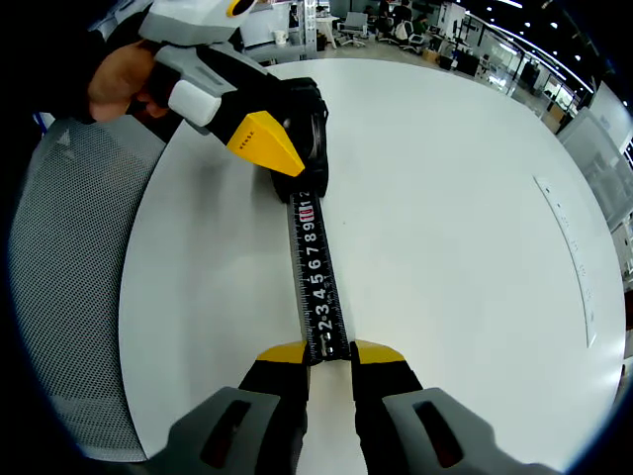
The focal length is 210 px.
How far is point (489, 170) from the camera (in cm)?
19.6
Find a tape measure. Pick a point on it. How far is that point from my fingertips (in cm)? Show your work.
Where the fingertips would meet: at (330, 339), depth ≈ 12.5 cm
Tape measure: at (315, 282), depth ≈ 12.8 cm
Ahead = object depth - fingertip depth = 12.8 - 12.5 = 0.3 cm
Right of the fingertips ≈ -0.9 cm
Down from the fingertips ≈ -3.7 cm
Distance = √(ahead² + right² + down²) = √(0.3² + (-0.9)² + (-3.7)²) = 3.8 cm
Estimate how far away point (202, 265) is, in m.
0.149
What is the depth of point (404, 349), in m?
0.121
